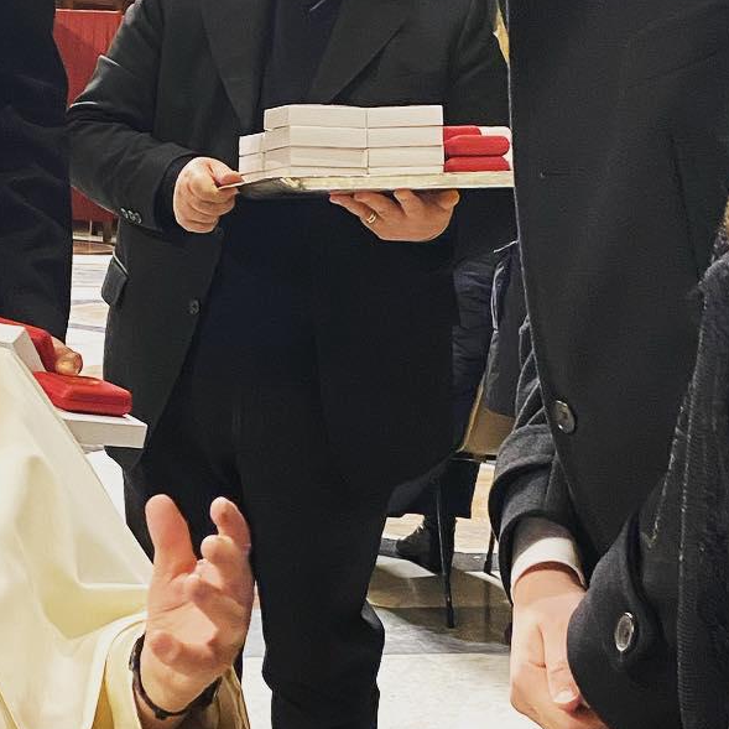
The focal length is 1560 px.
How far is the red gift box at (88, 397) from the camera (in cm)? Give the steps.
Endpoints: (39, 386), (131, 396)
Physical span ≈ 12.0 cm
Span in the image = √((131 − 39)² + (396 − 386)²) = 93 px
Distance from the camera = focal length × physical span / span in the image = 1560 × 12.0 / 93 = 201.3 cm
